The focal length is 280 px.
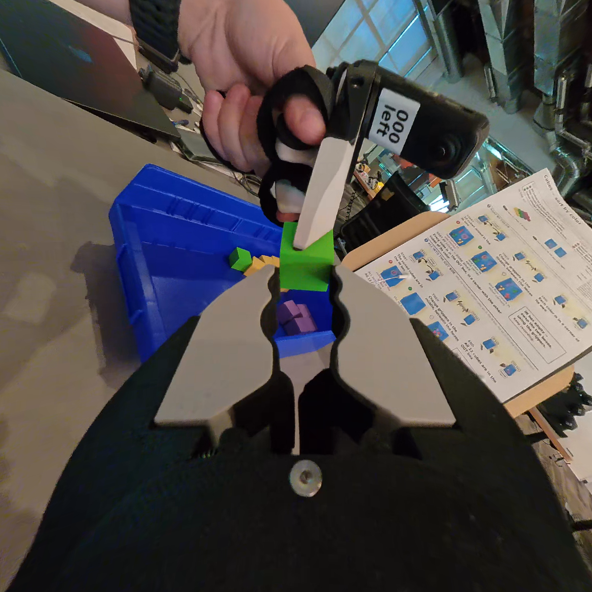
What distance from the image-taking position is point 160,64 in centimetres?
69.6

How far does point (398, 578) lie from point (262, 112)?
17.5cm

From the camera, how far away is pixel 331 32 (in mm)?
4337

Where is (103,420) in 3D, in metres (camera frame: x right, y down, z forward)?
(-0.043, 0.028, 0.065)

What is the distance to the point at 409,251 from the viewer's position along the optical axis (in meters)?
0.48

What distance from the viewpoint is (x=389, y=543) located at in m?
0.04

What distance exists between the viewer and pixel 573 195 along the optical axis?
164.52 inches

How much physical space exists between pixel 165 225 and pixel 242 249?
125mm

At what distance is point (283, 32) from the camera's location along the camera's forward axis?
0.15 m

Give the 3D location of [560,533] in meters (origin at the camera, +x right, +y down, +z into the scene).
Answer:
(0.045, 0.040, 0.046)

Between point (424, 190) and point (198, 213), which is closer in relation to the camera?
point (198, 213)

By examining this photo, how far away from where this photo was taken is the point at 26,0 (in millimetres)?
519

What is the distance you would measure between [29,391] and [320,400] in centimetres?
28.9

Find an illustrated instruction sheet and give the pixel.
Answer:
(493, 279)

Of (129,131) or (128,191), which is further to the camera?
(129,131)

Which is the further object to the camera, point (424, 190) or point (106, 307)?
point (424, 190)

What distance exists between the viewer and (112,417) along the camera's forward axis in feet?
0.22

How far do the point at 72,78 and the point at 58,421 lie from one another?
566 millimetres

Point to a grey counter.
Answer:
(29, 243)
